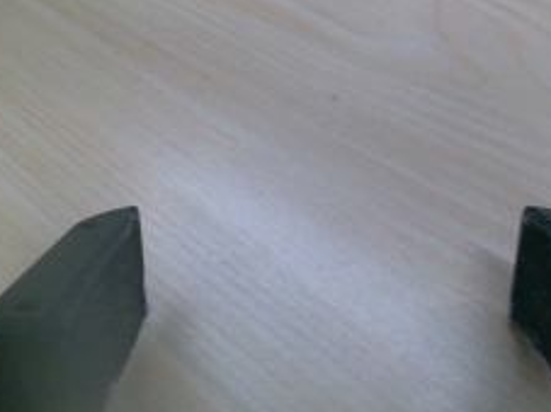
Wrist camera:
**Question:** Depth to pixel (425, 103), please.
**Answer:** 13.0 centimetres.

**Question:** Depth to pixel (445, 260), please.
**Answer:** 11.2 centimetres.

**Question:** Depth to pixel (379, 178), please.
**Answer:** 12.2 centimetres.

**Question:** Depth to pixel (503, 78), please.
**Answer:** 13.1 centimetres.

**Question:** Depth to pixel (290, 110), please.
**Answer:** 13.3 centimetres.

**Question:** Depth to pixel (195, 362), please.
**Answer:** 10.7 centimetres.

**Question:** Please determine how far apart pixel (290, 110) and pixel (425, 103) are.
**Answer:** 3.4 centimetres.

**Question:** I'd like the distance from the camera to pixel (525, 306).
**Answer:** 9.8 centimetres.

